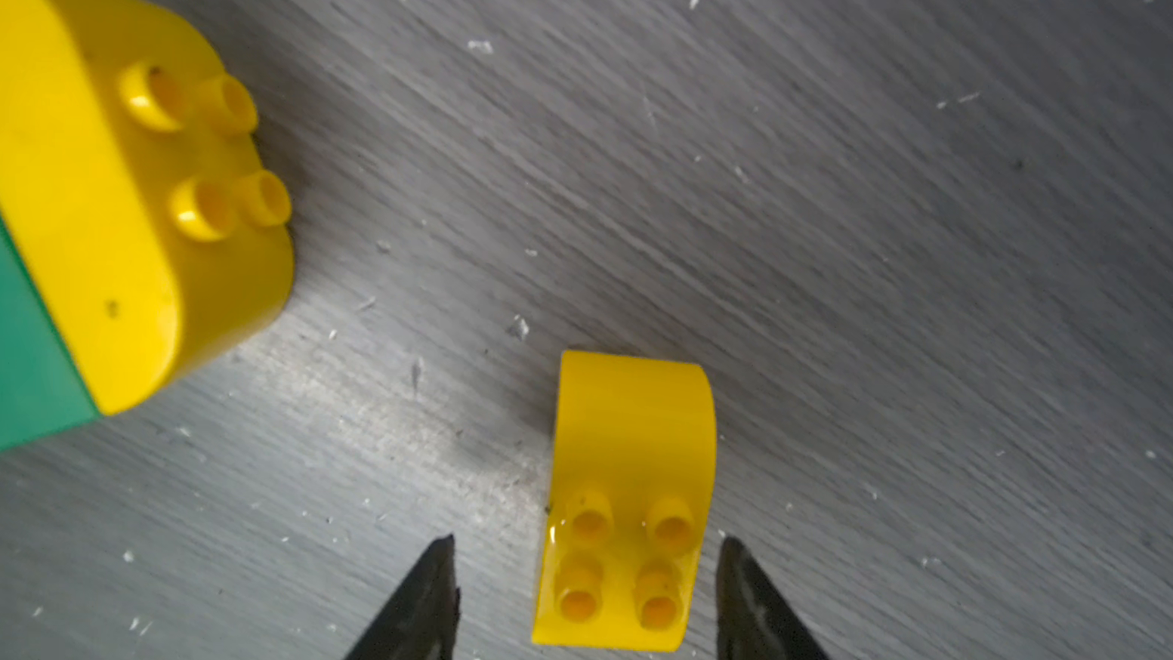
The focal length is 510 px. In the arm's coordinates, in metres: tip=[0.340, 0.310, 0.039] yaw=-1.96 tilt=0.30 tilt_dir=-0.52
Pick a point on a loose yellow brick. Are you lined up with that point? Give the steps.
Loose yellow brick: pixel (625, 436)
Where the gripper would land: (599, 561)
Gap right in the picture ≈ 0.005 m
Gap up in the picture ≈ 0.022 m
Picture right, in the arm's axes = (cos(yaw), sin(yaw)) = (cos(-1.96), sin(-1.96)) = (-0.379, -0.925)
Picture up, in the arm's axes = (-sin(yaw), cos(yaw)) = (0.925, -0.379)
Move = gap right × picture right + gap up × picture up = 0.005 × (-0.379, -0.925) + 0.022 × (0.925, -0.379) = (0.018, -0.013) m
New position = tip + move = (0.340, 0.310) + (0.018, -0.013) = (0.358, 0.297) m
Distance to move = √(0.018² + (-0.013)²) = 0.022 m
Lined up (within 0.02 m)? 0.022 ≥ 0.02, so no
